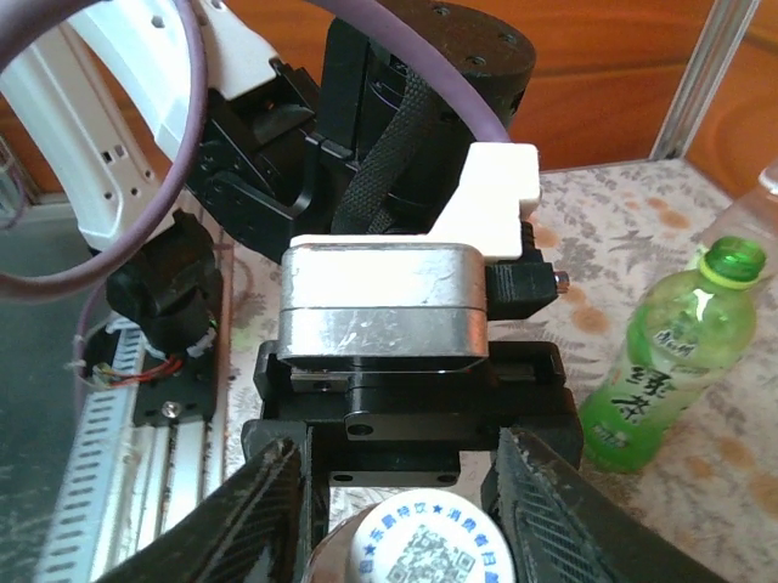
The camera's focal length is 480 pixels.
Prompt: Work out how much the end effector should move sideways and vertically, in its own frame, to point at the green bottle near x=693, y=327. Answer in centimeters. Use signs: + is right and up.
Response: 17.5, -6.9

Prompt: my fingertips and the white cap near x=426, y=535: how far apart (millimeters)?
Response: 18

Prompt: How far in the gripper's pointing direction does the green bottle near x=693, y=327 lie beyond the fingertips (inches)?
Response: 6.6

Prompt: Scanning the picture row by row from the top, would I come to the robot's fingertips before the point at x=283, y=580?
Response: yes

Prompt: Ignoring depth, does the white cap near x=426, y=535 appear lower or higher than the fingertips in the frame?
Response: lower

